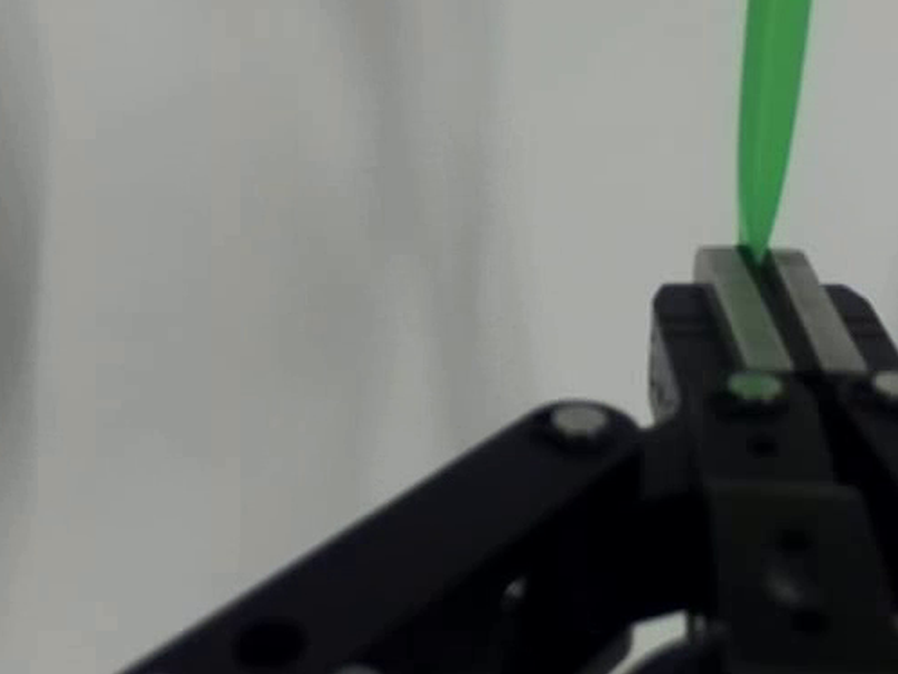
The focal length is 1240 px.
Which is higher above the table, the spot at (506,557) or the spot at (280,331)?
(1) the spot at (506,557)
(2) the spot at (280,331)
(1) the spot at (506,557)
